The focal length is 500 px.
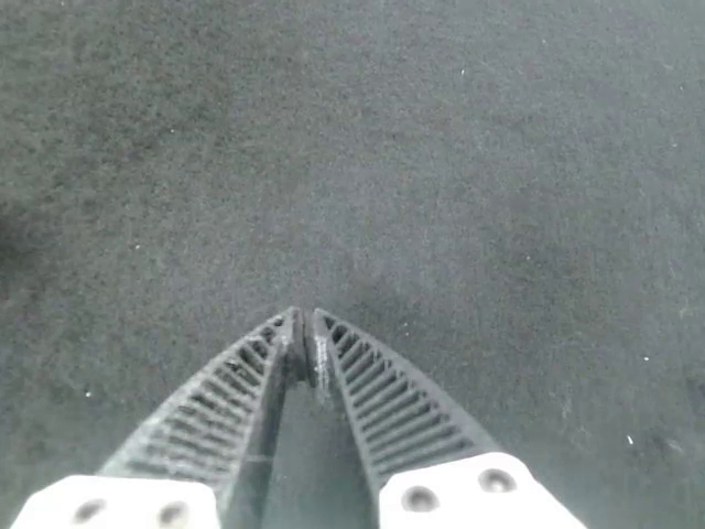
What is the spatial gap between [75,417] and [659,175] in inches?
9.58

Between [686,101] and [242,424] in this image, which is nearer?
[242,424]

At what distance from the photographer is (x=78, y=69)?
18.2cm

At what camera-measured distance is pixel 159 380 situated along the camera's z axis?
153mm

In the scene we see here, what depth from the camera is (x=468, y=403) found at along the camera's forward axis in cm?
17.0

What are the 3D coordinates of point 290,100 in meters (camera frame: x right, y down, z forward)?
(-0.029, -0.065, 0.196)

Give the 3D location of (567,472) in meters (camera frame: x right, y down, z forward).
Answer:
(0.069, 0.070, 0.169)

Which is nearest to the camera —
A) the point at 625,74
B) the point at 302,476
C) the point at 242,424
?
the point at 242,424

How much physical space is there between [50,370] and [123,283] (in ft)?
0.11

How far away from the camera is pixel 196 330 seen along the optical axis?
160mm

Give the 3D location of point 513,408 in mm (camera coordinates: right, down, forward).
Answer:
(52, 50, 173)

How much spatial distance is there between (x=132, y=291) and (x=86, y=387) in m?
0.03

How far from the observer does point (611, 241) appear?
0.20 metres

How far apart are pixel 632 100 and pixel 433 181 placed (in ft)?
0.37

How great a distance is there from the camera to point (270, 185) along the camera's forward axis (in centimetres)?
18.2

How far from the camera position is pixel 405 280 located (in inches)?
7.11

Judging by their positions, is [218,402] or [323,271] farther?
[323,271]

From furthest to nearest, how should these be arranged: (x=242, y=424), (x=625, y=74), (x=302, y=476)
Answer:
1. (x=625, y=74)
2. (x=302, y=476)
3. (x=242, y=424)

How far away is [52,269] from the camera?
0.16 meters

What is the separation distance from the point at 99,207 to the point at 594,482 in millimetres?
191

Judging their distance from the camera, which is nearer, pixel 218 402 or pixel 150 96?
pixel 218 402

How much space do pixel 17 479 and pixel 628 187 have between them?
9.58 inches

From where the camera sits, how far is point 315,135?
0.19 meters
